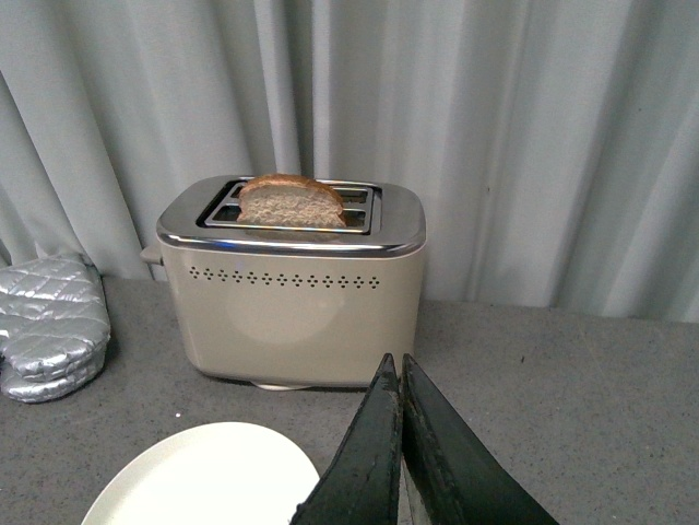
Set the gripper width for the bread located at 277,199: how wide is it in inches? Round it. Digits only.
2
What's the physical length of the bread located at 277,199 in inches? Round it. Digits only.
4
